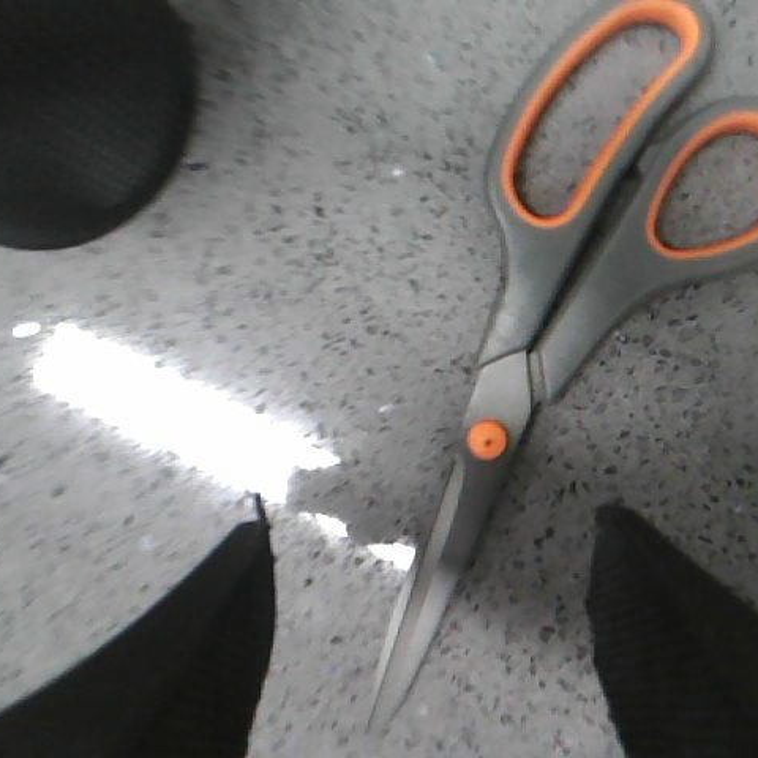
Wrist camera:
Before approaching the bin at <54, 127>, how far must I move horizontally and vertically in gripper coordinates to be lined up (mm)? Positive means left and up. [82, 59]
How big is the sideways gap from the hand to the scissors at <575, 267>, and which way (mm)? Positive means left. -35
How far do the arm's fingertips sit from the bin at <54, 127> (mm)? 127
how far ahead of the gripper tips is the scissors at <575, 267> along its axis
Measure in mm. 92
